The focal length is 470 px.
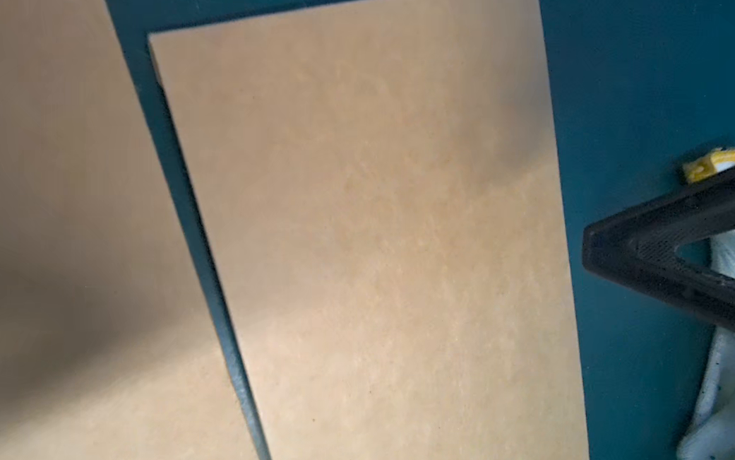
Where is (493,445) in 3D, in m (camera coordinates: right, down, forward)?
(0.057, 0.094, 0.228)

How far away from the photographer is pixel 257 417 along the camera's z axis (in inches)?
6.29

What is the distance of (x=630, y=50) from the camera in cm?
26.8

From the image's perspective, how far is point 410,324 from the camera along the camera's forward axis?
19.4 cm

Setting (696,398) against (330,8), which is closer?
(330,8)

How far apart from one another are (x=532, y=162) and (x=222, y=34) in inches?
5.90

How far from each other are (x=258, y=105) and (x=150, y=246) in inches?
2.11

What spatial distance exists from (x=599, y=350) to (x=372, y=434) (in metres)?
0.149

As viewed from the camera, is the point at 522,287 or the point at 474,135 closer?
the point at 474,135

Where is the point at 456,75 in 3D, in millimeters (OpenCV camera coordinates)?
(34, -57, 200)

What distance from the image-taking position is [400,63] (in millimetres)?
183

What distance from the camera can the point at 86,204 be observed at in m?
0.123

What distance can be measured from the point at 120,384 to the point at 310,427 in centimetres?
7.0

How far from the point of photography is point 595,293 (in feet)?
0.873

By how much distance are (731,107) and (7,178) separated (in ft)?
1.289

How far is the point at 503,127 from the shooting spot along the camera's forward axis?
218mm

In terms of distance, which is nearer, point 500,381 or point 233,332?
point 233,332

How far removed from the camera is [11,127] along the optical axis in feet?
0.367

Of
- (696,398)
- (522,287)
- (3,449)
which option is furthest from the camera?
(696,398)

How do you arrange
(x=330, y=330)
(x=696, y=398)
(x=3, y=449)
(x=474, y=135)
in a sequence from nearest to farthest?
1. (x=3, y=449)
2. (x=330, y=330)
3. (x=474, y=135)
4. (x=696, y=398)

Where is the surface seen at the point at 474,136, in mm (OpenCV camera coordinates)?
(43, -36, 208)

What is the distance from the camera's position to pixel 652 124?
0.285 meters

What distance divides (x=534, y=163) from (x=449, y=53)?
6.7 centimetres
